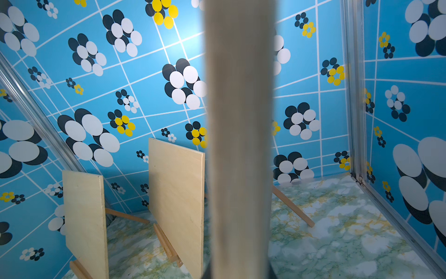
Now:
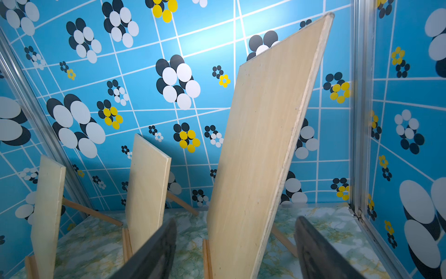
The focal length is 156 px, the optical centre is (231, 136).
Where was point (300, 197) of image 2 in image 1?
[308, 173]
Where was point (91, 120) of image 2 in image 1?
[104, 131]
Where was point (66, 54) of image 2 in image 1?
[71, 70]
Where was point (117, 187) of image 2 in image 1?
[136, 190]
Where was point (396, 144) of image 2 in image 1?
[388, 115]
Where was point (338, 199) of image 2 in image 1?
[341, 170]
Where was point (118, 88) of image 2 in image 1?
[127, 97]
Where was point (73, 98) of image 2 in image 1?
[84, 112]
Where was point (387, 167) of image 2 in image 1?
[381, 136]
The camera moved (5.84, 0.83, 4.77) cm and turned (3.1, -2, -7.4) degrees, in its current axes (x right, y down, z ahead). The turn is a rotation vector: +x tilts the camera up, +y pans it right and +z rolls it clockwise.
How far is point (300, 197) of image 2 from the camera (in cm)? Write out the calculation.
In image 1: (308, 173)
Lens distortion: small, but non-square pixels can throw off triangulation
Depth by eye ≈ 55.9 cm
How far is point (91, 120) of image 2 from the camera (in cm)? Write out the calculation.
In image 1: (104, 131)
Lens distortion: small
With the camera's turn undone = (104, 131) rotated by (-3.1, 2, 7.4) degrees = (114, 124)
Parallax in x = 114 − 91 = 23 px
Pixels from centre = 114 − 231 = -117 px
Depth = (focal length × move right − pixels from centre × move ahead) ÷ parallax = (156 × 5.84 − (-117) × 4.77) ÷ 23 = (911.04 − (-558.09)) ÷ 23 = 1469.13 ÷ 23 = 63.9 cm
